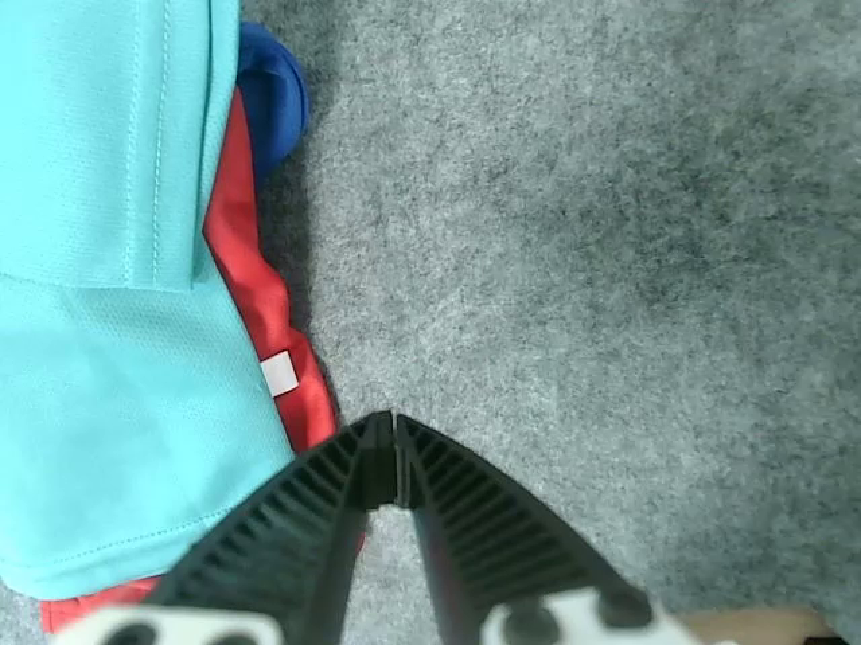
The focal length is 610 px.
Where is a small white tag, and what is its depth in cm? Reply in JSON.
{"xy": [279, 372], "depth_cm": 20.8}
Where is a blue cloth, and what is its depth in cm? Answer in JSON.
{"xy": [271, 79], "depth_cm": 18.6}
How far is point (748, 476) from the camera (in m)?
0.190
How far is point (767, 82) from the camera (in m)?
0.182
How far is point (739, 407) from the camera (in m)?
0.190
